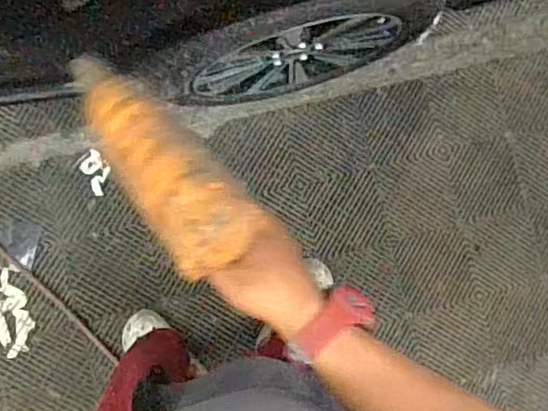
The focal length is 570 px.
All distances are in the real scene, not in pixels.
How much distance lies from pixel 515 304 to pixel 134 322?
1010 mm

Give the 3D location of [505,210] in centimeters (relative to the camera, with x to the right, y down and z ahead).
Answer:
(62.8, 1.4, 155.6)

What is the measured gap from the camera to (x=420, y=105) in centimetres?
153.8

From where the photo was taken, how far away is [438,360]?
150.3 cm

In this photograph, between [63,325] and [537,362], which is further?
[537,362]

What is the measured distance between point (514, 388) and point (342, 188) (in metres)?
0.72

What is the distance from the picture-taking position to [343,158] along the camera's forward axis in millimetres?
1520

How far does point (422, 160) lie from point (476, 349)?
514 millimetres

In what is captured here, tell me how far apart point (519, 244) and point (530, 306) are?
18.3 centimetres

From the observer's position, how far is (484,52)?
155.0 cm

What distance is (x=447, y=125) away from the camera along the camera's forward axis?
5.129ft

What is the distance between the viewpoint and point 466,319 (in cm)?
152.3

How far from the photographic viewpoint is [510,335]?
1.58 meters

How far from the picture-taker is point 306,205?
4.997 ft

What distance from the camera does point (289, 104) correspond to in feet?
4.87

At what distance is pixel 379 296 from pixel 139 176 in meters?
1.17

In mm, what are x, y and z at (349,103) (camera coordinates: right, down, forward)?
(198, -267, 1505)

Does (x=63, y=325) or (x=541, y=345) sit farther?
(x=541, y=345)

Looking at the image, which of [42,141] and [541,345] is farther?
[541,345]

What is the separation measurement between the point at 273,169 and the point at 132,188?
1073 millimetres

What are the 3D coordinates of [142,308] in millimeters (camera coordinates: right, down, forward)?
(-317, 249, 1390)
